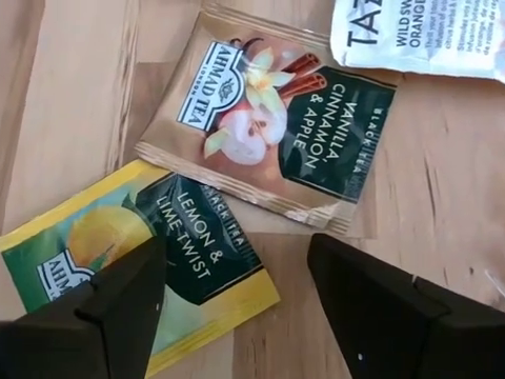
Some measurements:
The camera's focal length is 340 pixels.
If this photo were flipped vertically, which side of the yellow-and-green flat lemon tea sachet seen at (193, 261) would the brownish vanilla sachet seen at (276, 117) appear on, right or left?
Right
If a box is put right beside the brownish vanilla sachet seen at (276, 117) on its right-hand side in the picture, is it horizontally closer to the yellow-and-green flat lemon tea sachet seen at (193, 261) than the brownish vanilla sachet seen at (276, 117) is?
No
